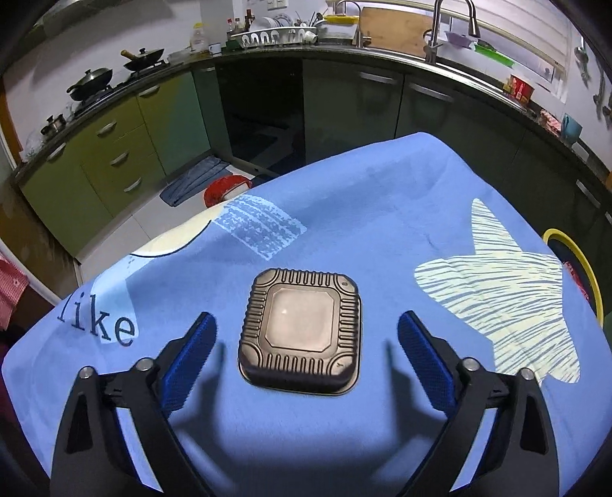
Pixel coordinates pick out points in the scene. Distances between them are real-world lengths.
**Please give distance of the spot at pixel (145, 173) from the spot at pixel (444, 208).**
62.5 inches.

**Please give distance of the spot at pixel (332, 355) from the spot at pixel (250, 341).**
1.5 inches.

**Please give distance of the spot at pixel (354, 280) from the spot at pixel (393, 187).**
3.9 inches.

